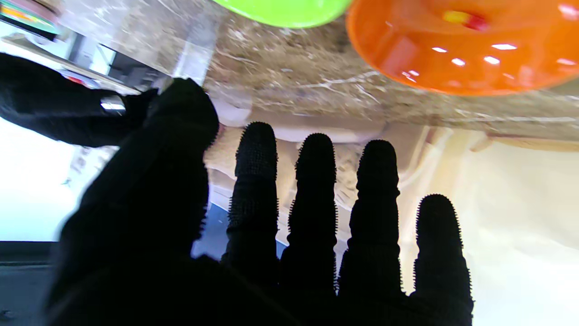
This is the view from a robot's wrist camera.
1. Measure the surface at (329,71) to the surface at (242,23), straight line. (Unit: mm) Return JSON.
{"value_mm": 140}
2. Depth reading at the surface at (329,71)? (Unit: mm) Return JSON.
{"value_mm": 374}
3. depth from camera for the surface at (242,23)
(Unit: mm) Return JSON.
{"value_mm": 318}
4. how far away is the surface at (27,223) from the camera in this shot
(Unit: mm) Return JSON.
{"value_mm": 2895}
5. Is the surface at (410,92) nearer to the camera than the surface at (46,213), or the other way round? Return JSON.
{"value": "surface at (410,92)"}
6. Of the surface at (553,107) and the surface at (426,159), which one is farther from the camera? Return JSON.
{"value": "surface at (426,159)"}
